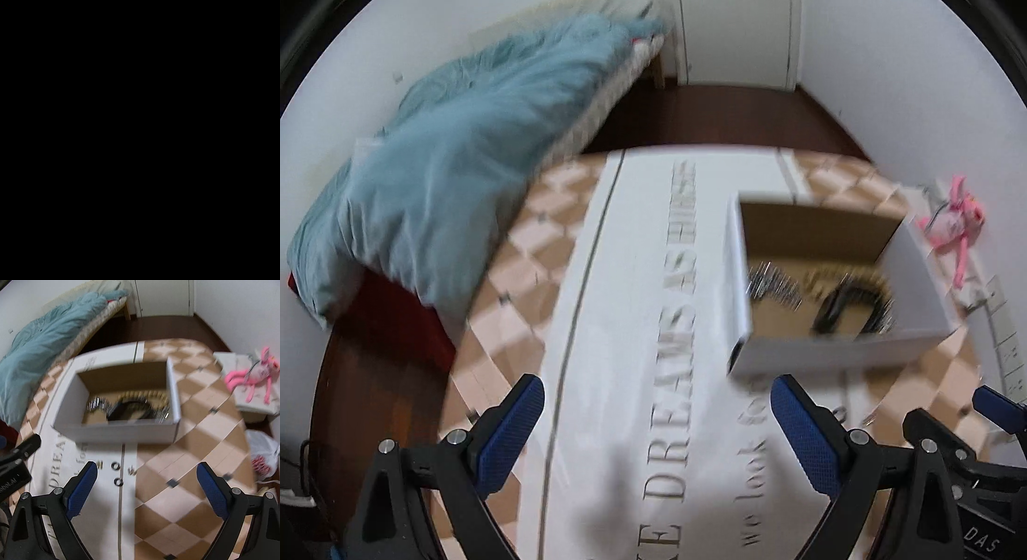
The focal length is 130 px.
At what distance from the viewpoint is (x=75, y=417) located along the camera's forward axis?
0.745 ft

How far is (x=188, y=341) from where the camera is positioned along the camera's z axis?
0.344 metres

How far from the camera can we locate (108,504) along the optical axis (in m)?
0.167

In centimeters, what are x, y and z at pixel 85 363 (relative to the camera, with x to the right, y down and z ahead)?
(-17.1, -17.9, 36.5)

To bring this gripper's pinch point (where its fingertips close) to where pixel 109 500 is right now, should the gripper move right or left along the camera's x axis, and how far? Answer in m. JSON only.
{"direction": "left", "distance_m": 0.054}

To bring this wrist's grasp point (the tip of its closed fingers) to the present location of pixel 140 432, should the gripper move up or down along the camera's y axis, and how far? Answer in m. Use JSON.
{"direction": "up", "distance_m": 0.027}

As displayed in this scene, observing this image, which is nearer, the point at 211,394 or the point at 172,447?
the point at 172,447

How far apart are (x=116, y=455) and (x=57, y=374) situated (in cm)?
36.6

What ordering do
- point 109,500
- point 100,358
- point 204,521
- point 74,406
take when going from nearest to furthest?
point 204,521, point 109,500, point 74,406, point 100,358

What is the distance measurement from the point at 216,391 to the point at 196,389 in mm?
42

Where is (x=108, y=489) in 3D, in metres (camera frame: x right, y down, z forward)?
(-0.050, 0.105, 0.179)

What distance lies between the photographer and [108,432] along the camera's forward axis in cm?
17.3

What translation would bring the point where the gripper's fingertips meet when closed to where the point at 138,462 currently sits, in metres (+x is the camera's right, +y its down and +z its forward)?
(-0.010, 0.021, 0.067)

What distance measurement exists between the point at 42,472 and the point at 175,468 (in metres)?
0.260

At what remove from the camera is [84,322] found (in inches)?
23.35

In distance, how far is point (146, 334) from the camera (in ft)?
4.277

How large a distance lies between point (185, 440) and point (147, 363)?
0.141m

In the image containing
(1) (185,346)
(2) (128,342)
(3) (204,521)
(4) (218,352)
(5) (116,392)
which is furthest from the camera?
(2) (128,342)

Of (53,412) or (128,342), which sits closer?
(53,412)

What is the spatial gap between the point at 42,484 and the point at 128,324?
206.2cm

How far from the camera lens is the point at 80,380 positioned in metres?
0.241

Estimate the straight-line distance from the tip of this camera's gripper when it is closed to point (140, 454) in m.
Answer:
0.074

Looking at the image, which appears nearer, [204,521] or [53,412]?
[204,521]

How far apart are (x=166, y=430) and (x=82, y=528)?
0.208 m

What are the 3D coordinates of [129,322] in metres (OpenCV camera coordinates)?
(-0.183, -1.494, 1.637)

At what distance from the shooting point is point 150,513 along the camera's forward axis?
6.00 inches

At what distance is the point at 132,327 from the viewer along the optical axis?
4.930ft
